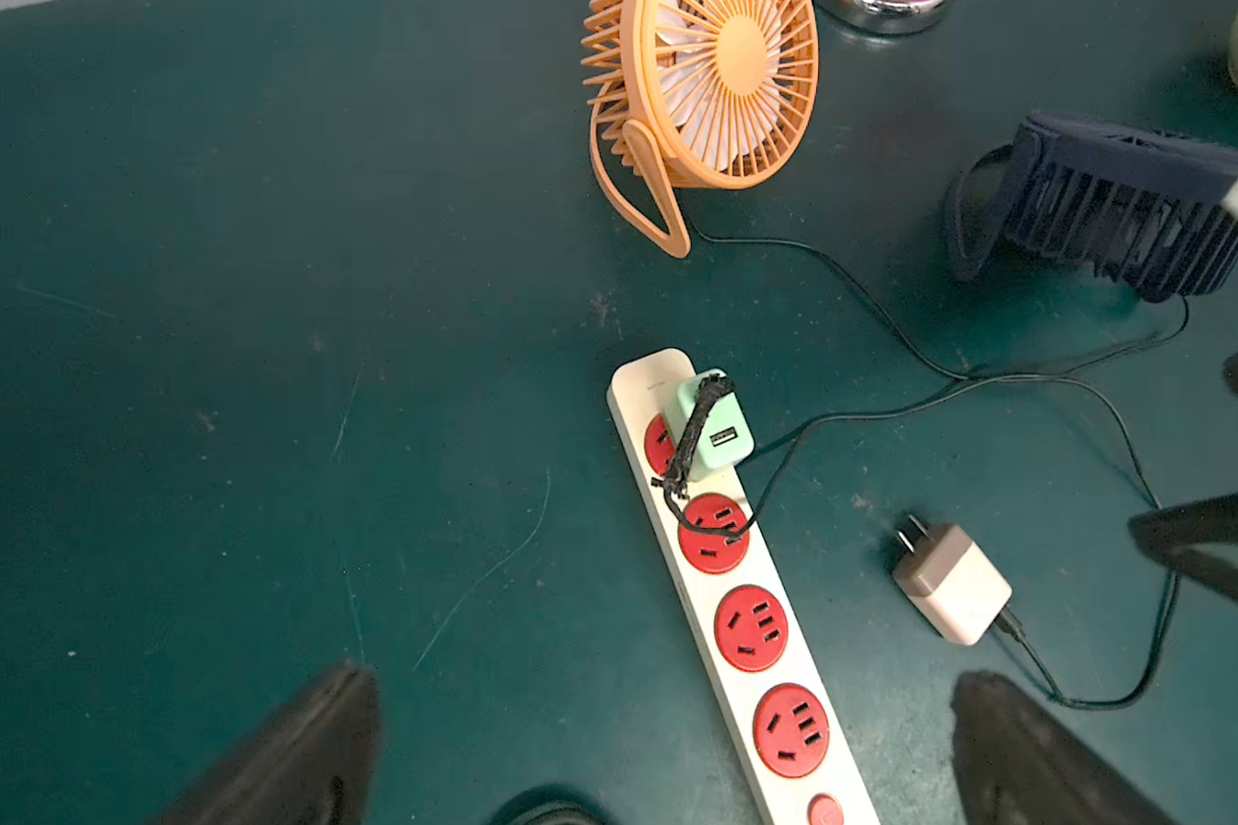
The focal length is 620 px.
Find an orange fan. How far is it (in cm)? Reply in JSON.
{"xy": [704, 29], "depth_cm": 31.1}
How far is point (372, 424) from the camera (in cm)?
32.9
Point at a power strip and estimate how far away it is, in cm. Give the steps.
Location: (783, 724)
Edge pixels: (698, 649), (792, 612)
Span in the image = √((792 − 698)² + (649 − 612)²) = 101 px
True span ≈ 4.8 cm
Depth = focal length × true span ÷ span in the image = 620 × 4.8 ÷ 101 = 29.5 cm
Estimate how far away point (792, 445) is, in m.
0.35
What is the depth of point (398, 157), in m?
0.38
